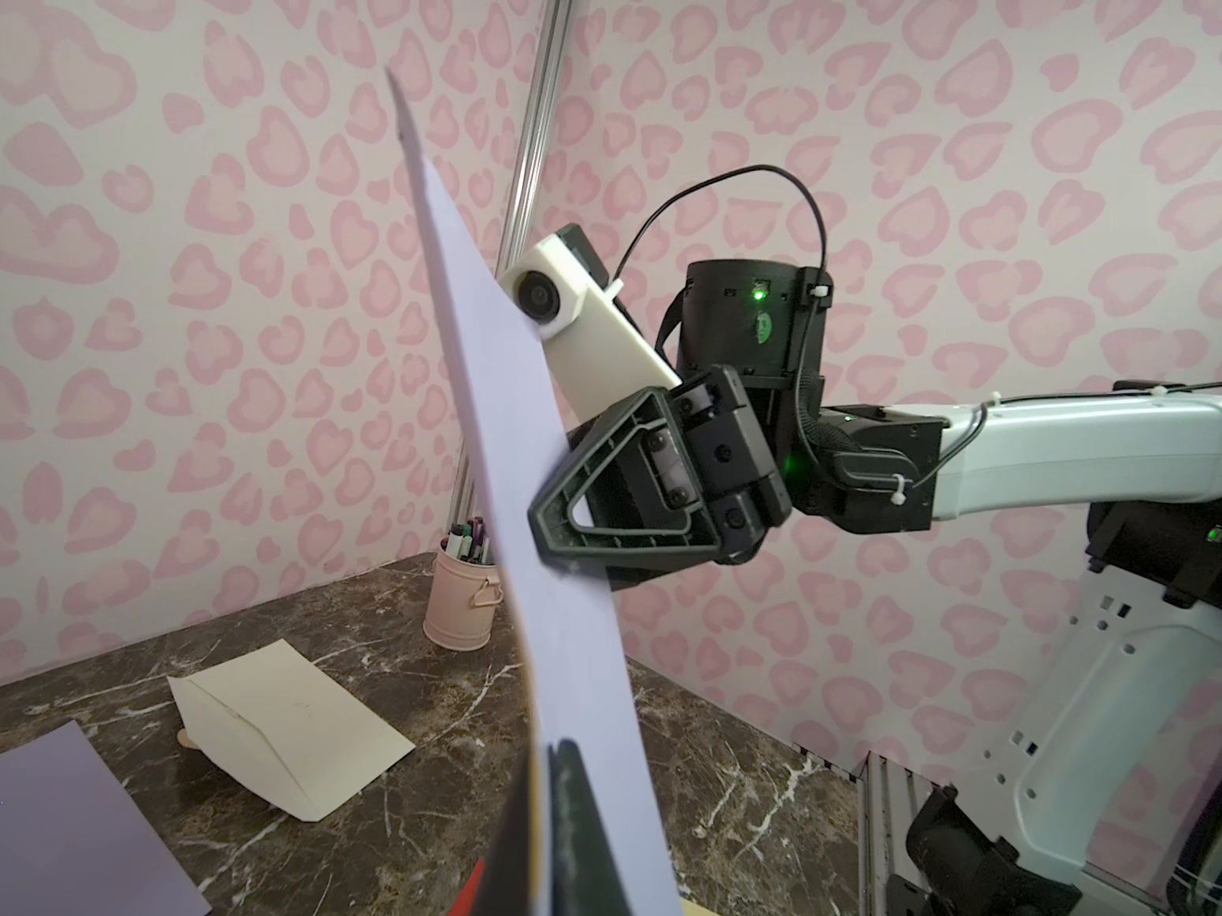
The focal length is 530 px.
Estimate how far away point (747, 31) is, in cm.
73.0
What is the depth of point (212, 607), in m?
0.661
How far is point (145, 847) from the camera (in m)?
0.376
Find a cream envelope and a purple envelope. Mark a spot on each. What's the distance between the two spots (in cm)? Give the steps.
Cream envelope: pixel (271, 716), depth ≈ 51.2 cm
Purple envelope: pixel (19, 851), depth ≈ 35.3 cm
Gap across the image ≈ 8.7 cm
Depth gap = 51.2 - 35.3 = 15.9 cm
Distance = sqrt(gap across the image^2 + depth gap^2) = sqrt(8.7^2 + 15.9^2) = 18.1 cm
